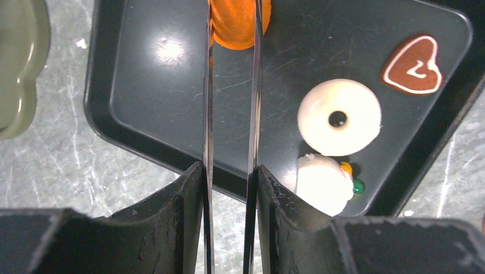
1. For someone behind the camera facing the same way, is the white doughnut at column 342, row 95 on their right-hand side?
yes
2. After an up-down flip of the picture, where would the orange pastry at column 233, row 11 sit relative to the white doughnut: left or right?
left
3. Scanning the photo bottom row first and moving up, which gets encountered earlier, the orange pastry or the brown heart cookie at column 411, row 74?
the brown heart cookie
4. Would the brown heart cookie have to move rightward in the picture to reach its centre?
no
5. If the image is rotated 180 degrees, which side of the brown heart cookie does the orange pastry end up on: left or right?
right
